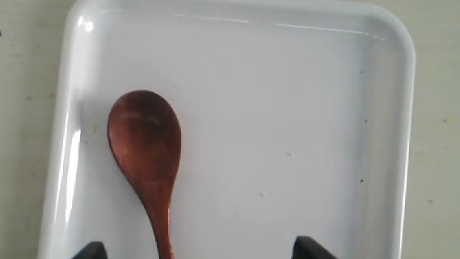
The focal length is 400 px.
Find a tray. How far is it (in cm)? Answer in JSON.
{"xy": [288, 90], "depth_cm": 24.5}
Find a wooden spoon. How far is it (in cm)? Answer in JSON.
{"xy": [145, 133], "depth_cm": 22.8}
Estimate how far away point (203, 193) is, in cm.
23.9
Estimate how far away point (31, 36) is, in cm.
24.6
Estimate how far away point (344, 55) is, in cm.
24.7
